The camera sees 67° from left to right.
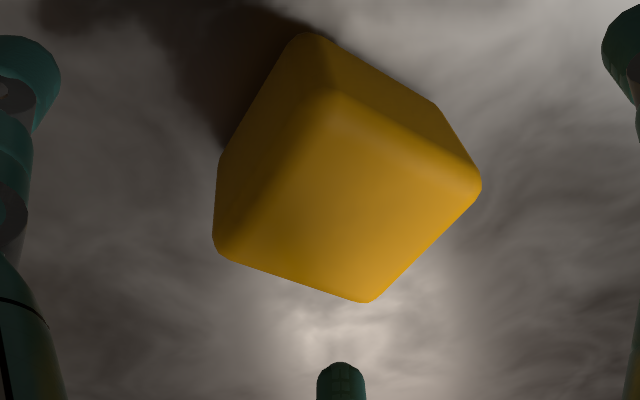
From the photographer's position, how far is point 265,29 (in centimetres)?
14.4

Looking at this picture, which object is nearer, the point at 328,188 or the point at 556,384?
the point at 328,188

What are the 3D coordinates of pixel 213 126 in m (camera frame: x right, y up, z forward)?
(-0.036, 0.025, 0.163)

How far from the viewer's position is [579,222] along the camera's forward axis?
0.703 ft

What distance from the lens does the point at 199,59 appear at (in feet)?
0.484

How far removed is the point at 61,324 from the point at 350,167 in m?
0.171

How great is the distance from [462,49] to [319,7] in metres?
0.049

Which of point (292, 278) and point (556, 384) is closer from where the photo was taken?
point (292, 278)

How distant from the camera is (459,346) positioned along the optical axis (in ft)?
0.875

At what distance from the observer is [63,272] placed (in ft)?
0.646

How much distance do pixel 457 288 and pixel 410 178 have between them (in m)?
0.129

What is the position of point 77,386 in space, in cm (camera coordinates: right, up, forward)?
(-12.5, -9.6, 24.8)

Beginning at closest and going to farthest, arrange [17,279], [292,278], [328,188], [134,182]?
[17,279] < [328,188] < [292,278] < [134,182]

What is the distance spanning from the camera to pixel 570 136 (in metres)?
0.183

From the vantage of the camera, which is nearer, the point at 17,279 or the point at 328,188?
the point at 17,279

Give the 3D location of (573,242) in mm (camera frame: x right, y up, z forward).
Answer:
(117, -20, 222)

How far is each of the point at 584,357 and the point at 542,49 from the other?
0.214 meters

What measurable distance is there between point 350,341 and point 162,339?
94mm

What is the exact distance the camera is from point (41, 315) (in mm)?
66

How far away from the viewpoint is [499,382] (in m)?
0.298

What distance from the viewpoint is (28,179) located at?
0.282ft

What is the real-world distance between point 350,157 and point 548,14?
88mm

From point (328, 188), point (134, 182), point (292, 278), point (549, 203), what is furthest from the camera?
point (549, 203)
